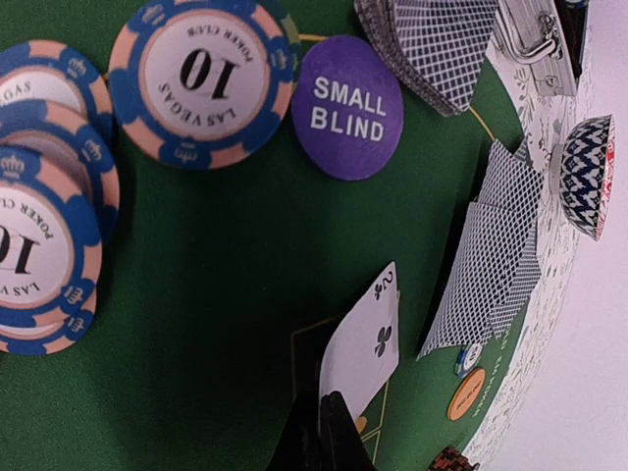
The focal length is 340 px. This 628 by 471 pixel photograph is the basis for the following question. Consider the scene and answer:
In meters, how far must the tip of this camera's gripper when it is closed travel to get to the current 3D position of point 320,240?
0.052

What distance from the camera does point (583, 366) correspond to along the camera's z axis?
40.3 centimetres

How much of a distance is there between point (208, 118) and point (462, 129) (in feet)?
0.410

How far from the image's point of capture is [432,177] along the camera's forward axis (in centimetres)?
13.5

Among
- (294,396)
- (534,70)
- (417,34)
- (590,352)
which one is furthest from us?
(590,352)

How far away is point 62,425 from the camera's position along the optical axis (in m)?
0.067

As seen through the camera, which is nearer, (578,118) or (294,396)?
(294,396)

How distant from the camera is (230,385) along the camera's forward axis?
0.325 feet

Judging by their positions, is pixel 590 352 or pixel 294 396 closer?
pixel 294 396

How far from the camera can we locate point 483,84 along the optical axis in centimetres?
14.8

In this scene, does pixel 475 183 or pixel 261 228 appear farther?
pixel 475 183

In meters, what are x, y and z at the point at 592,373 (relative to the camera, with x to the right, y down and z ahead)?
(0.458, 0.232, 0.388)

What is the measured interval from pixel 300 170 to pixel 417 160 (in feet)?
0.181

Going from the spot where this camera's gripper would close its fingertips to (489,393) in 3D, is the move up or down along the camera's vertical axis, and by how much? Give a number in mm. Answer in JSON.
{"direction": "down", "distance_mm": 113}

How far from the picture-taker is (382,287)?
0.421 ft

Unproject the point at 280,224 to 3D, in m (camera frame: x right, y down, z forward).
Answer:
(-0.010, -0.003, 0.097)

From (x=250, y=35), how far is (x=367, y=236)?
8.0 centimetres

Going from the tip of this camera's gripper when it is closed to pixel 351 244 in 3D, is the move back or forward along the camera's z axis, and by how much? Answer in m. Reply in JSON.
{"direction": "forward", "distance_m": 0.023}

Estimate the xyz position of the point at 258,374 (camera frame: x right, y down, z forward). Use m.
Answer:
(-0.019, 0.047, 0.105)

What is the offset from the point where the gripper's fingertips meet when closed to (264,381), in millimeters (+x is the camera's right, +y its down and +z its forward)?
(-19, -1, 13)

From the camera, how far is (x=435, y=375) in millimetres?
187

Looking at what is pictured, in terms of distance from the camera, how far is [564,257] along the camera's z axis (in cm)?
37.4

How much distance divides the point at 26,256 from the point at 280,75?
0.212 feet

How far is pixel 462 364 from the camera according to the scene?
0.202 metres

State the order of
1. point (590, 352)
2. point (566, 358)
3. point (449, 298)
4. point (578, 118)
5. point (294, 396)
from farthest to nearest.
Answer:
point (566, 358) > point (590, 352) > point (578, 118) > point (449, 298) > point (294, 396)

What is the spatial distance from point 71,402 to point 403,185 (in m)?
0.135
